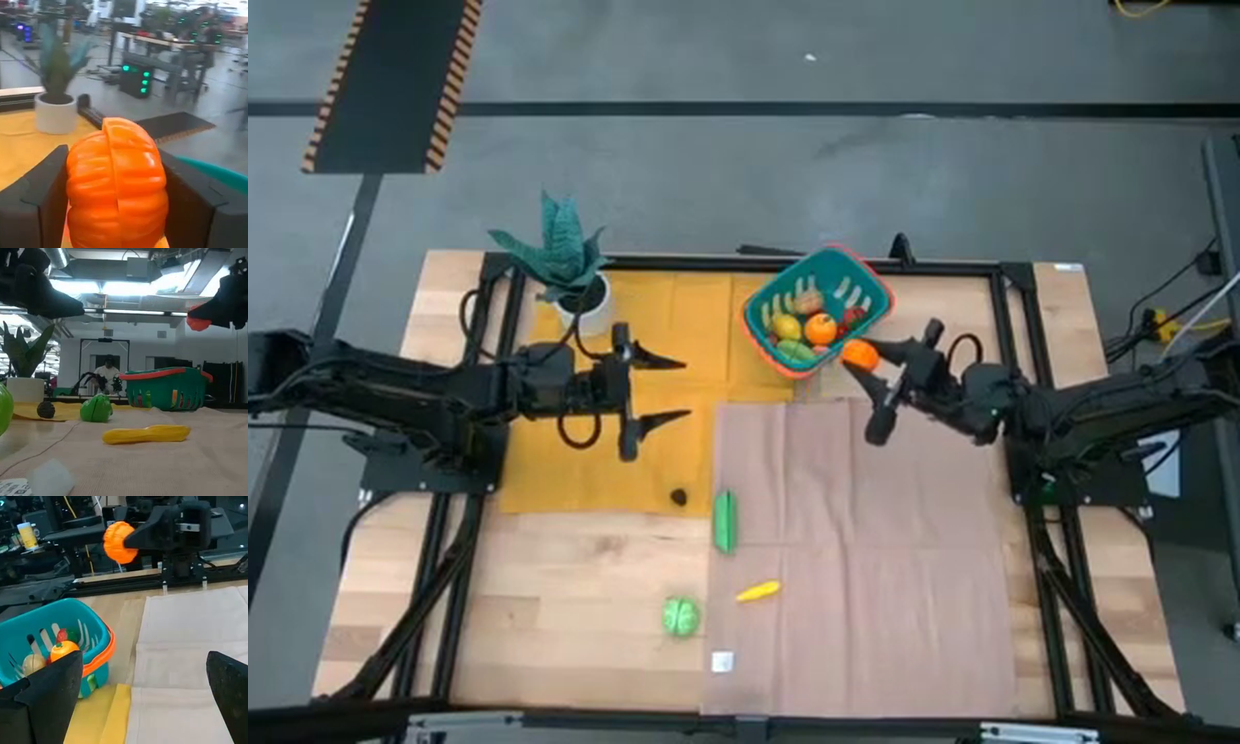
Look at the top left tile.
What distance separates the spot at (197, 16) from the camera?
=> 3.7 meters
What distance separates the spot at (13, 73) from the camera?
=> 3.5 meters
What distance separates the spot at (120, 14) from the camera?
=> 4.1 meters
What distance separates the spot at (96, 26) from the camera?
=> 4.5 meters
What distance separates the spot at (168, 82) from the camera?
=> 3.7 meters
